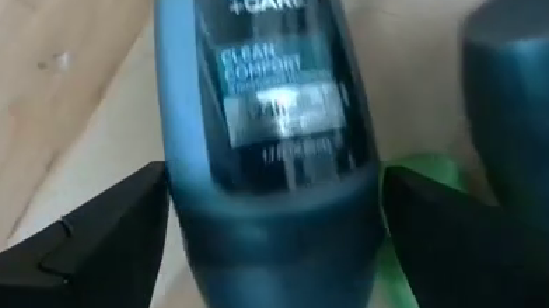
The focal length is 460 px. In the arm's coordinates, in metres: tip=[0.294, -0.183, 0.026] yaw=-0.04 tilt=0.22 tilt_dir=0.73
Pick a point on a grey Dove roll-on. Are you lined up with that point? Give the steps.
Grey Dove roll-on: pixel (266, 87)
Going straight down, the gripper lands at: (278, 181)
Offset right in the picture ~ -0.007 m
Offset up in the picture ~ 0.027 m
Picture right, in the arm's axes = (cos(yaw), sin(yaw)) = (cos(-0.04), sin(-0.04)) = (0.999, -0.040)
Picture up, in the arm's axes = (-sin(yaw), cos(yaw)) = (0.040, 0.999)
Move = offset right * picture right + offset up * picture up = -0.007 * (0.999, -0.040) + 0.027 * (0.040, 0.999) = (-0.006, 0.027) m
New position = tip + move = (0.294, -0.183) + (-0.006, 0.027) = (0.288, -0.156) m
Length of the move = sqrt((-0.006)**2 + 0.027**2) = 0.028 m
Lined up (within 0.02 m)? 0.028 >= 0.02, so no
